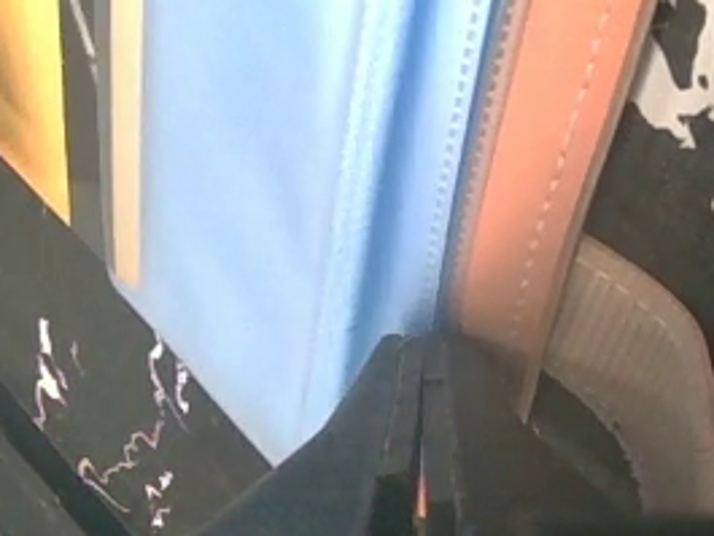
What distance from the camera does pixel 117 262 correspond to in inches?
7.62

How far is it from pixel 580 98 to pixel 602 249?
0.020 m

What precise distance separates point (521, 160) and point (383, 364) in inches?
1.05

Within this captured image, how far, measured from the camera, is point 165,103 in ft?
0.530

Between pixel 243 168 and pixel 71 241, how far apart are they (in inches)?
3.49

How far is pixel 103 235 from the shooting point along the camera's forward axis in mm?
194

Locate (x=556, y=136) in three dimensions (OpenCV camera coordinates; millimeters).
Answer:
(21, -14, 120)

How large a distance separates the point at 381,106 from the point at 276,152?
0.078ft

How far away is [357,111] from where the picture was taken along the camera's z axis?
130 millimetres

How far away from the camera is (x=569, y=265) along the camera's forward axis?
0.130 metres

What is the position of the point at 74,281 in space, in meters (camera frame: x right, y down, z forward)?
(-0.056, 0.002, 0.240)

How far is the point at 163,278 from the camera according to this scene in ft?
0.607

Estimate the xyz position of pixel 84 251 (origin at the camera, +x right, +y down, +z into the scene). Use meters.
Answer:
(-0.052, -0.003, 0.229)

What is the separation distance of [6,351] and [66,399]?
25 mm

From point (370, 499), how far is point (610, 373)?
5.2 centimetres

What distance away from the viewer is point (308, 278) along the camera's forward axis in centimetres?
15.4

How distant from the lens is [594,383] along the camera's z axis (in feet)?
0.447

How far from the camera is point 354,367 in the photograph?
0.510 feet
